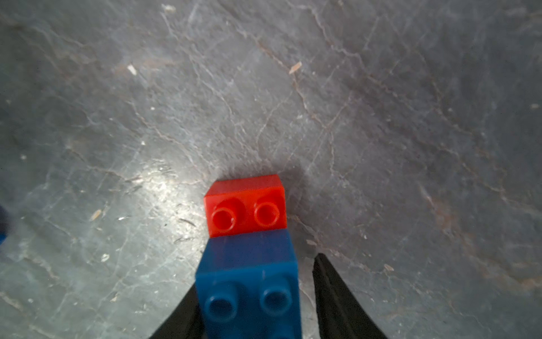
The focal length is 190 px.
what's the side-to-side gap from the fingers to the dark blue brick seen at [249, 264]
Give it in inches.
0.2 inches left

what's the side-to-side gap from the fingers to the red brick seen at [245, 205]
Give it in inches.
0.4 inches left

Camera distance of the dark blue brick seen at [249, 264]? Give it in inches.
2.4 inches

